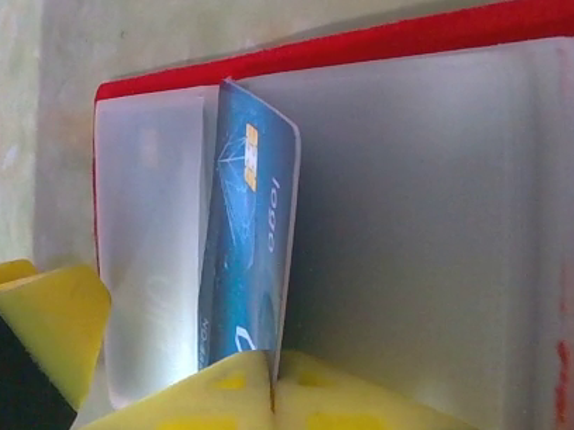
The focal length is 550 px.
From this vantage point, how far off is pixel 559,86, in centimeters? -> 7.0 centimeters
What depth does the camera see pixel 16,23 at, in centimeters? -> 24.3 centimeters
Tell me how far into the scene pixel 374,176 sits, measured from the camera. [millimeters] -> 92 millimeters
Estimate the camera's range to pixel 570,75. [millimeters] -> 69 millimeters
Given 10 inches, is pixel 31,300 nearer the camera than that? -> yes
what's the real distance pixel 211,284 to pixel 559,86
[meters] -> 0.080 meters
